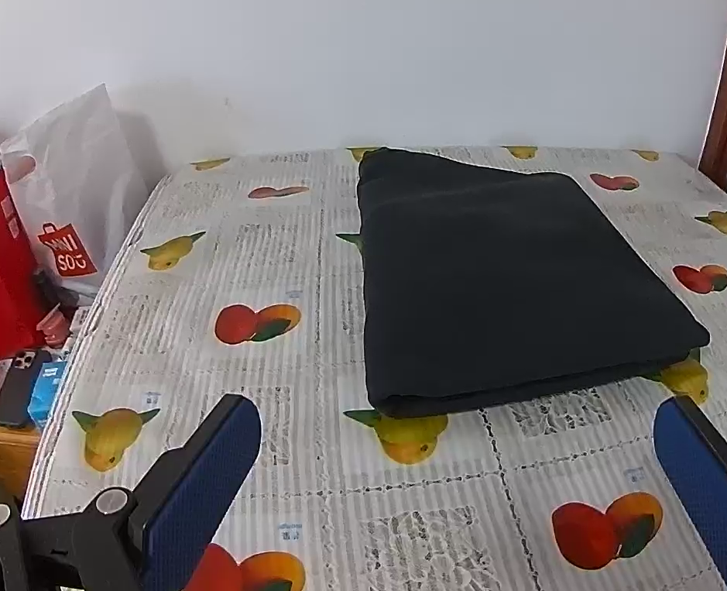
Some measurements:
**Question:** Is the surface at (x=241, y=305) nearer to the point the photo was taken from than the surface at (x=432, y=275)? (Y/N)
**Answer:** N

**Question:** Compare the surface at (x=509, y=84) with the surface at (x=375, y=192): which one is closer to the camera?
**Answer:** the surface at (x=375, y=192)

**Question:** How far is the surface at (x=241, y=305) away from the surface at (x=523, y=544), in centimetres?
**Answer:** 32.2 cm

**Question:** Is the surface at (x=592, y=206) more in the foreground than the surface at (x=523, y=544)? (Y/N)
**Answer:** N

**Question:** Could you estimate how far the surface at (x=648, y=469) is from the camera, in centimetres?
**Answer:** 27.4 cm

